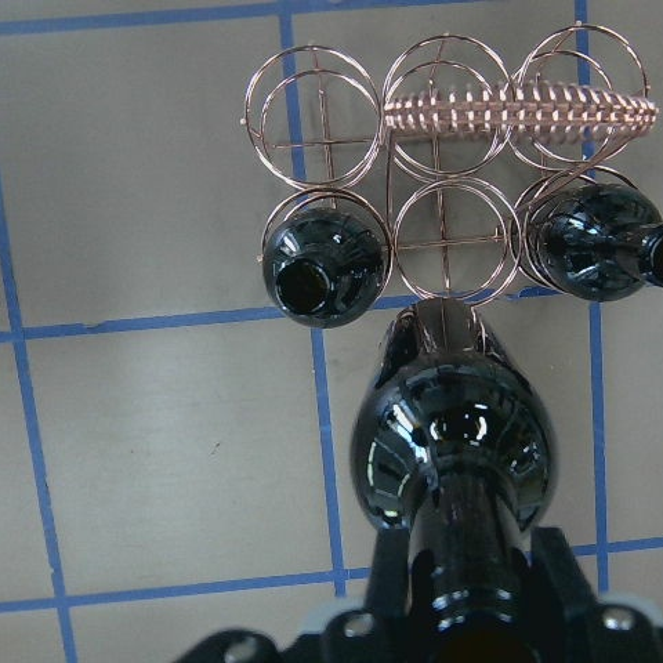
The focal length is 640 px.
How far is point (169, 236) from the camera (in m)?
0.53
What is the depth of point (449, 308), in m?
0.30
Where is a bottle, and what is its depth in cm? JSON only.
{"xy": [601, 242], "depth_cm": 35.7}
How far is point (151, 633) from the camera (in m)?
0.57
